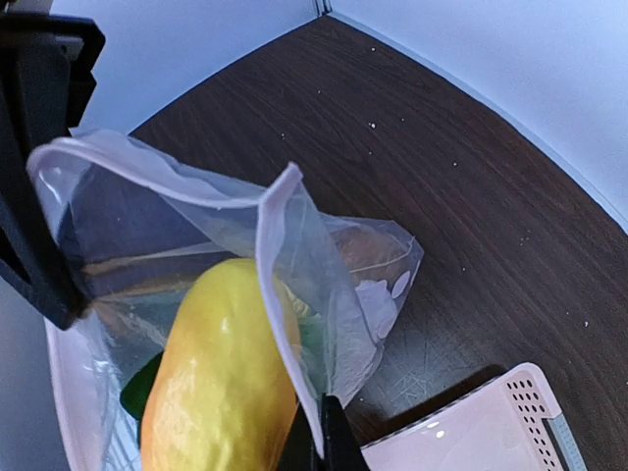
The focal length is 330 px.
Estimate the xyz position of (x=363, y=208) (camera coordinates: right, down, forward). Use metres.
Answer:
(0.058, -0.033, 0.431)

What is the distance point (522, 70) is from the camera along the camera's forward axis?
38.8cm

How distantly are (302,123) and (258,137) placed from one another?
75 millimetres

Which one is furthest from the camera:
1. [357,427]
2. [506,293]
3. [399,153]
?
[399,153]

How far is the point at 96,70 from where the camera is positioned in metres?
0.49

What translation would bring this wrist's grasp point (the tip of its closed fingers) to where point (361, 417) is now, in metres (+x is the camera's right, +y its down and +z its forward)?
(0.045, 0.144, 0.229)

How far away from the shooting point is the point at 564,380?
0.29 m

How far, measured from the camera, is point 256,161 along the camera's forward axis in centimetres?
49.7

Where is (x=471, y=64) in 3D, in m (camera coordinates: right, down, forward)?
(0.255, -0.283, 0.468)

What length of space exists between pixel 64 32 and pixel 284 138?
1.418 ft

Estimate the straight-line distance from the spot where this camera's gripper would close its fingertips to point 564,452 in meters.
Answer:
0.29

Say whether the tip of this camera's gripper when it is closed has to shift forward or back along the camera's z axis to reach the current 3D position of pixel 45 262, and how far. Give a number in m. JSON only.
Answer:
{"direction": "back", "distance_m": 0.029}

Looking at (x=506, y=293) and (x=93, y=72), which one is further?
(x=93, y=72)

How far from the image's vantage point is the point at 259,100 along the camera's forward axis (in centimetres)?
56.1

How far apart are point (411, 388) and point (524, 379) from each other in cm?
12.3

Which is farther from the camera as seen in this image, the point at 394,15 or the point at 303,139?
the point at 394,15

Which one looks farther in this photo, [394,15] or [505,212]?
[394,15]

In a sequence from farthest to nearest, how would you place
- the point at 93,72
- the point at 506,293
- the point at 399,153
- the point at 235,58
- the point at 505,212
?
1. the point at 235,58
2. the point at 93,72
3. the point at 399,153
4. the point at 505,212
5. the point at 506,293

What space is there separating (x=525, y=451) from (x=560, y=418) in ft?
0.30

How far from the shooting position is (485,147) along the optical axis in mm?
439

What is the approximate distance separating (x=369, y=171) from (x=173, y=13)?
505mm

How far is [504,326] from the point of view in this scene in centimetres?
33.3

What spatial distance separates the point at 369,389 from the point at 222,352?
0.29 metres

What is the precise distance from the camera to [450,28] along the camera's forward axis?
453 mm

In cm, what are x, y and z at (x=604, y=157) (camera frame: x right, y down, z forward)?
(40.4, -10.7, 34.1)

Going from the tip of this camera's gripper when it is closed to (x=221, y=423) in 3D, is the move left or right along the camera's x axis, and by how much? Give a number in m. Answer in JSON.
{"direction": "left", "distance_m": 0.029}

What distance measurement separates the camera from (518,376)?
25.1cm
